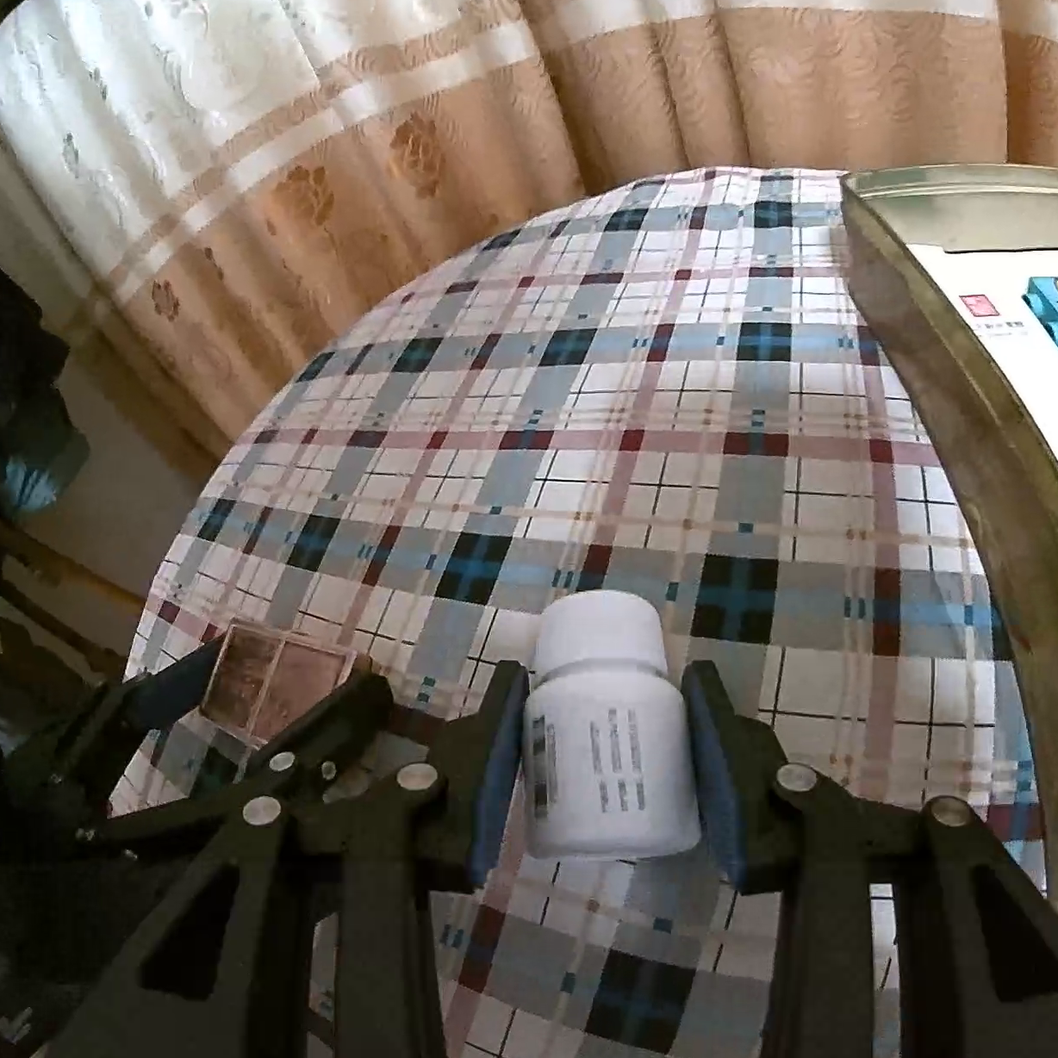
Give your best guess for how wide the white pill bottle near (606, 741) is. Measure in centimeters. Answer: 3.1 cm, roughly.
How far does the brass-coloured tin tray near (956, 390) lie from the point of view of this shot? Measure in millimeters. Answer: Around 114 mm.
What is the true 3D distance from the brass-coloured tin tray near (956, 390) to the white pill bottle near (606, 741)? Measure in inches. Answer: I'd say 4.8 in.
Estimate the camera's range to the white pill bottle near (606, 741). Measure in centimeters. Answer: Roughly 9.0 cm from the viewpoint.
